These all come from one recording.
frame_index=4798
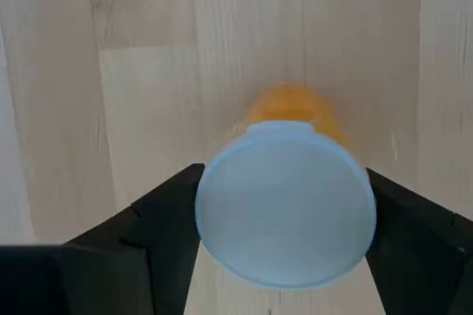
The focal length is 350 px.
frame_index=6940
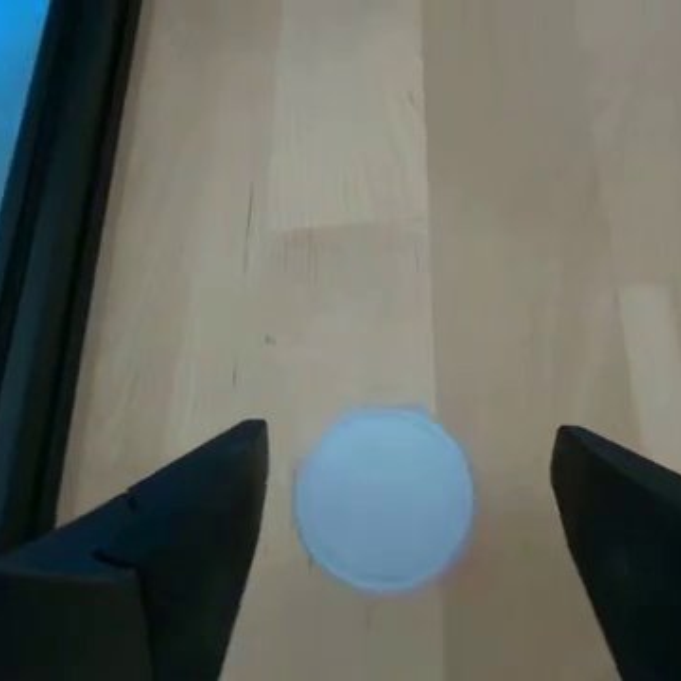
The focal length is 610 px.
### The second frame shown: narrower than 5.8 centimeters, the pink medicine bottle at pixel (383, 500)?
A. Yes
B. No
A.

